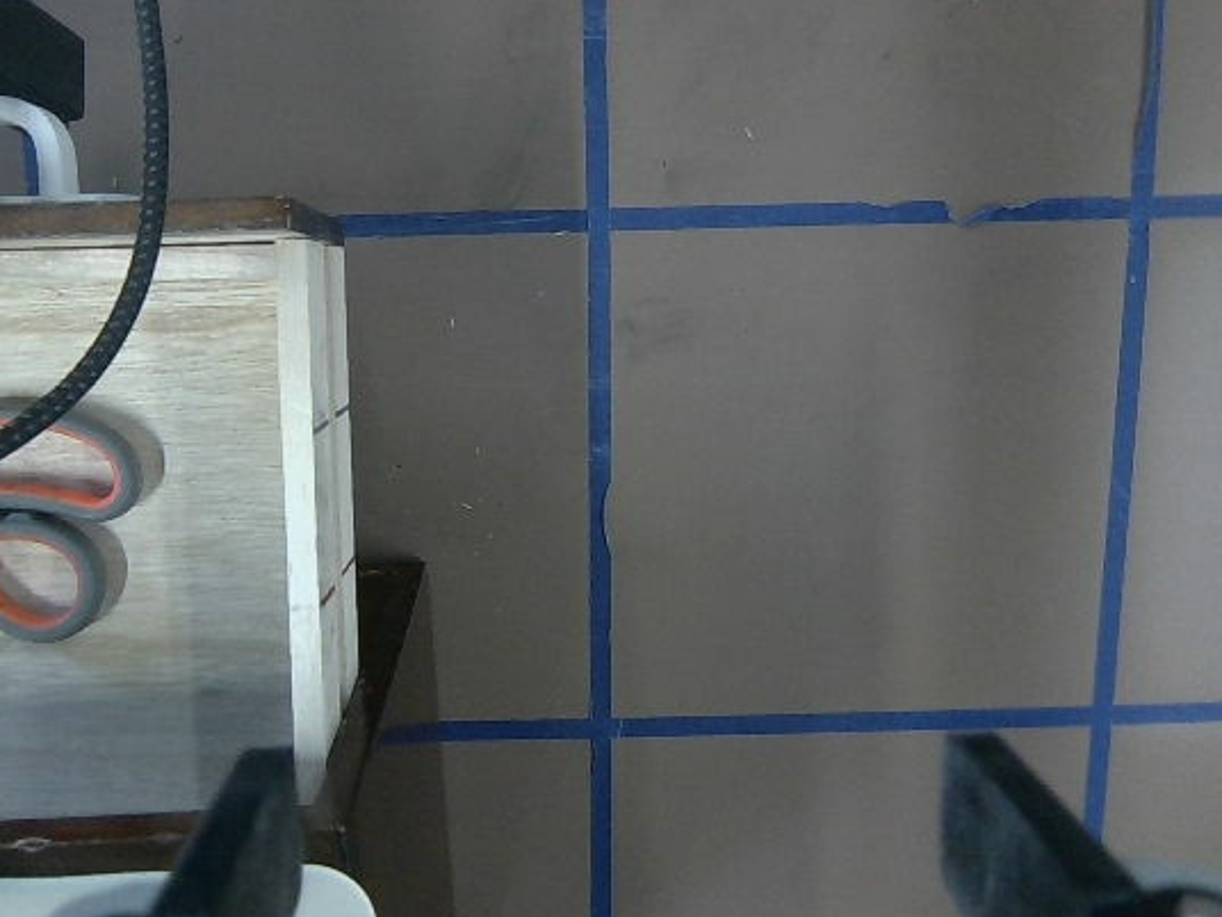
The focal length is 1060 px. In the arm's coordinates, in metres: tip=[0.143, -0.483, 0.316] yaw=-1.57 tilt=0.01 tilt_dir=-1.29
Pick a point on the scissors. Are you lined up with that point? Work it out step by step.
Scissors: pixel (10, 534)
Spot straight below the gripper: (562, 433)
Offset right in the image ~ -0.185 m
Offset up in the image ~ -0.008 m
Image right, in the arm's axes = (cos(yaw), sin(yaw)) = (cos(-1.57), sin(-1.57)) = (0.001, -1.000)
Image up, in the arm's axes = (-sin(yaw), cos(yaw)) = (1.000, 0.001)
Move = offset right * image right + offset up * image up = -0.185 * (0.001, -1.000) + (-0.008) * (1.000, 0.001) = (-0.008, 0.185) m
Goal = tip + move = (0.143, -0.483) + (-0.008, 0.185) = (0.135, -0.298) m
Length of the move = sqrt((-0.008)**2 + 0.185**2) = 0.185 m
Lined up (within 0.02 m)? 0.185 >= 0.02, so no
